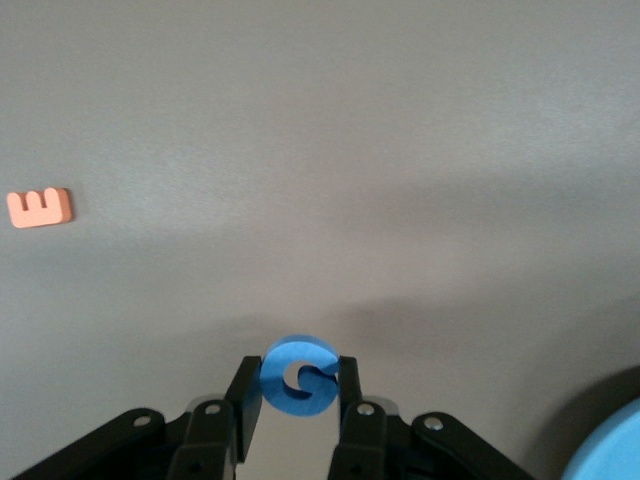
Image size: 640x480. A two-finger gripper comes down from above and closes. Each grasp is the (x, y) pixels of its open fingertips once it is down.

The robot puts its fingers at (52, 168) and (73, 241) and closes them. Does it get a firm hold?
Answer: Yes

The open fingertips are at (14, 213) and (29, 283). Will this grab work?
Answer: No

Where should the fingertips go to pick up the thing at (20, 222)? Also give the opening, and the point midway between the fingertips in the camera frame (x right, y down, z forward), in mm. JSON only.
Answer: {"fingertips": [[39, 172], [49, 245]], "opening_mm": 43, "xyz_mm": [-163, -21, 224]}

